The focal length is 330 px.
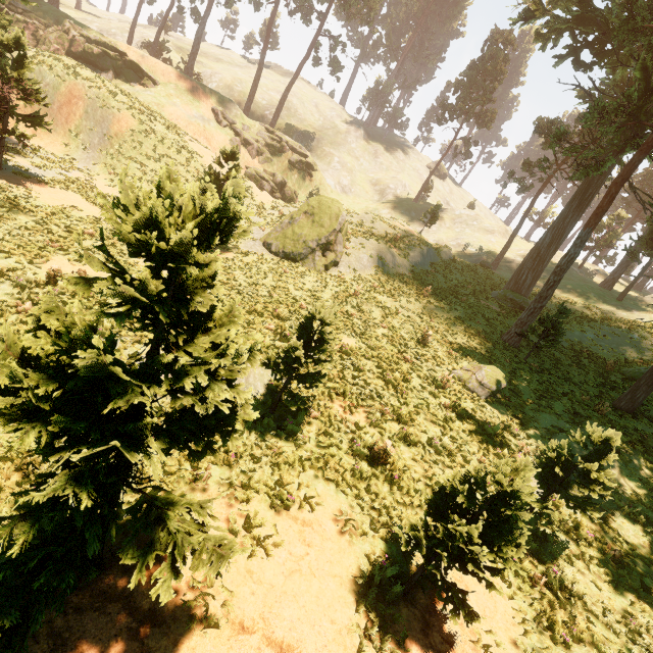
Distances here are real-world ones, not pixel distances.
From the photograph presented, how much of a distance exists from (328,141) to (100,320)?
60.1 metres

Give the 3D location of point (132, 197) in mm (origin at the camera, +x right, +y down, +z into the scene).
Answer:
(-1774, -1178, 2980)

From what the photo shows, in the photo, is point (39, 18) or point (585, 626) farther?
point (39, 18)

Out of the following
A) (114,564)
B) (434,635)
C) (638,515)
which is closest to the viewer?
(114,564)

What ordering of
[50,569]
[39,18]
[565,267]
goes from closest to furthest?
[50,569]
[565,267]
[39,18]

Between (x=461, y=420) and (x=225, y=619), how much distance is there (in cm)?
924

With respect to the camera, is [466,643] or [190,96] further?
[190,96]

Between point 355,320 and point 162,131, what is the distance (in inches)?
963

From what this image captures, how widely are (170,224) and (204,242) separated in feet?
1.07

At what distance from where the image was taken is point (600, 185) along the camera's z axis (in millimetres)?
24000

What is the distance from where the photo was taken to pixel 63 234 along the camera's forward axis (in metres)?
14.3

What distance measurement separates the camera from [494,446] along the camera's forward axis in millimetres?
11266

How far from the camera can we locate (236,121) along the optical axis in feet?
134

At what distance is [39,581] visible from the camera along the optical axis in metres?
3.46

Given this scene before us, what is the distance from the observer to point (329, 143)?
5925 cm

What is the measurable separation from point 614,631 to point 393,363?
904 cm

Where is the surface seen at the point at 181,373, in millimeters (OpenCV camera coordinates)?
(-1503, 490, 3375)

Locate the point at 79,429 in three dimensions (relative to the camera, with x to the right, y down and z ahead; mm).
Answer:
(-2131, 883, 2812)

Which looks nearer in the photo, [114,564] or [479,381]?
[114,564]

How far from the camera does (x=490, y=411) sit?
507 inches

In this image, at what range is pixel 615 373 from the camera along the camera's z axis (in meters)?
20.0

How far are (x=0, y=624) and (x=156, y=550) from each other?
1361 mm

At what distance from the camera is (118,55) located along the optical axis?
32781mm
